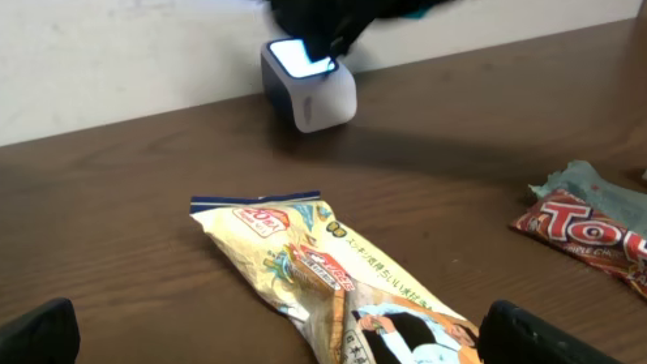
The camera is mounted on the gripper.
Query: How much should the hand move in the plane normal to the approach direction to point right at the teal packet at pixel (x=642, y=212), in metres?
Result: Shift 0.264m right and 0.085m down.
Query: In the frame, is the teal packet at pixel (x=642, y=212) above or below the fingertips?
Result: The teal packet at pixel (x=642, y=212) appears above the fingertips in the frame.
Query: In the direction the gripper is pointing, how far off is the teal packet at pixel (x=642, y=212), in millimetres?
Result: The teal packet at pixel (x=642, y=212) is 189mm ahead.
